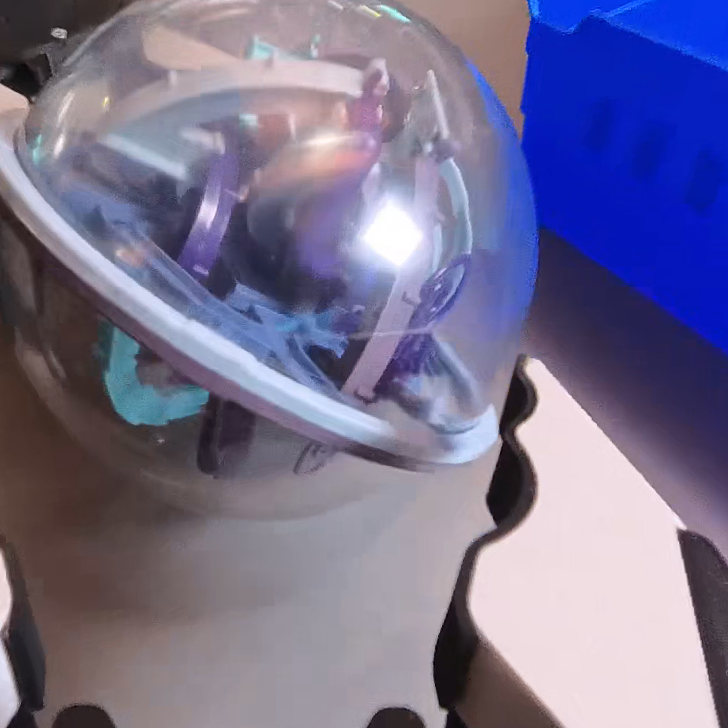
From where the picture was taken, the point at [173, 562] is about 20.9 cm away.
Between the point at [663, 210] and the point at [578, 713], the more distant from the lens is the point at [663, 210].
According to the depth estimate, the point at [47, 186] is 11.9 cm from the camera.
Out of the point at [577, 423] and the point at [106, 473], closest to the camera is the point at [577, 423].
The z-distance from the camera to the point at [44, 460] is 23.5 cm.
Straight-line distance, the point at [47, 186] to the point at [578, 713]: 12.6 cm.
